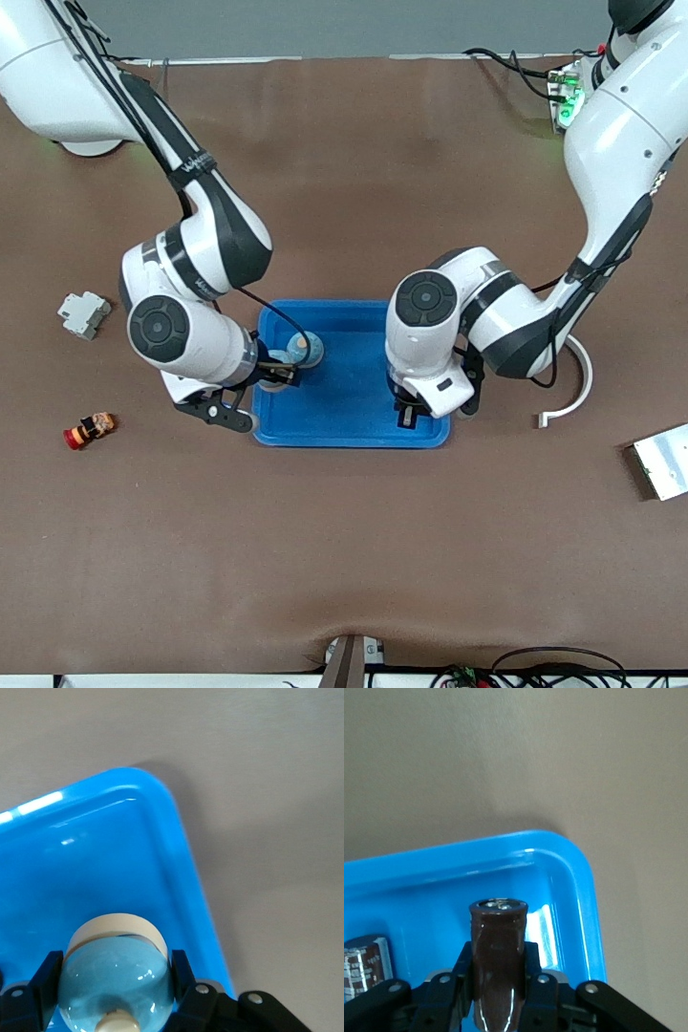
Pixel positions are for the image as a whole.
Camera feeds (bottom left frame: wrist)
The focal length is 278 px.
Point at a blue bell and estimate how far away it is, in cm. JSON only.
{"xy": [115, 981], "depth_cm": 11.8}
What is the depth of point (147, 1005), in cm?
12.0
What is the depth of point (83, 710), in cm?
20.6
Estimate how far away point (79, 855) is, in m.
0.240
